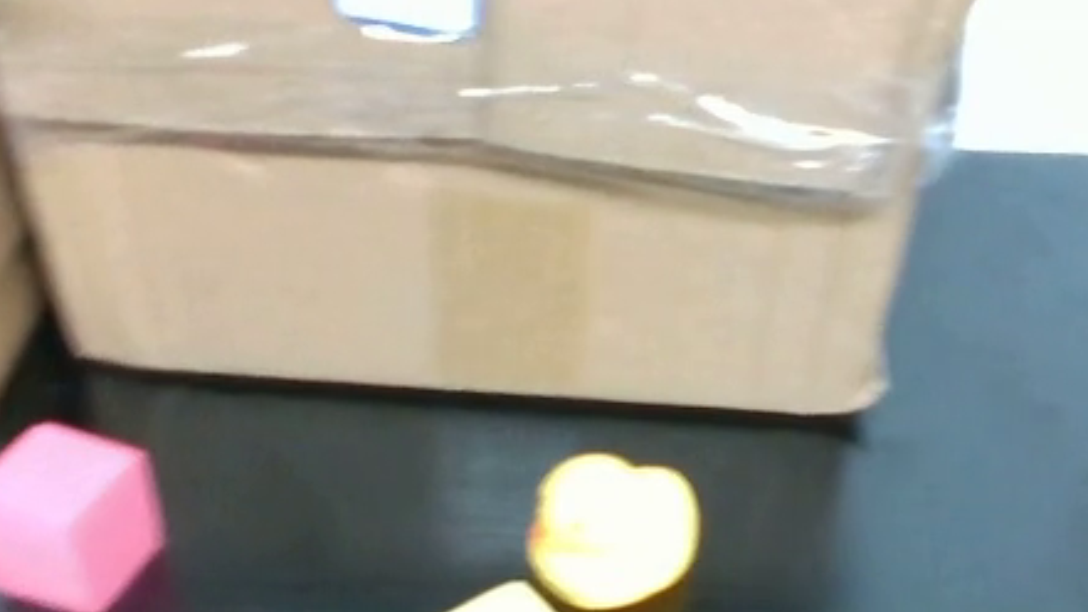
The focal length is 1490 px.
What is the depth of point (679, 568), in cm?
46.0
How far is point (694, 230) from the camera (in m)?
0.469
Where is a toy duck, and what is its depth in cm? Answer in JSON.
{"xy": [613, 536], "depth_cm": 43.9}
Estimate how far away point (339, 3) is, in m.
0.420
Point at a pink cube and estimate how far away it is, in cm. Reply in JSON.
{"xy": [60, 519], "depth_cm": 42.4}
